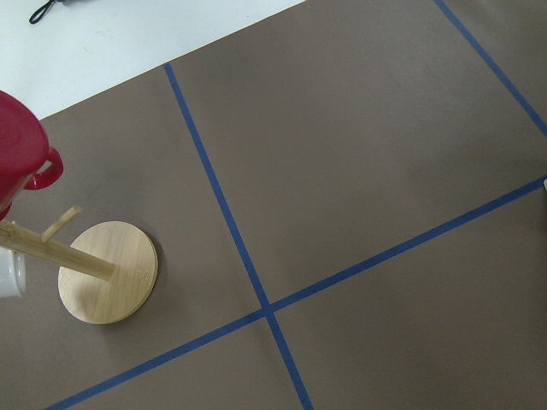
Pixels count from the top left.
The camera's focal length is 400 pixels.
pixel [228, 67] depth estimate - 58 centimetres
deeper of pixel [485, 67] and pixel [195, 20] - pixel [195, 20]
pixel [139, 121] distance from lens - 57 centimetres
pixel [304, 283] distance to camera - 47 centimetres
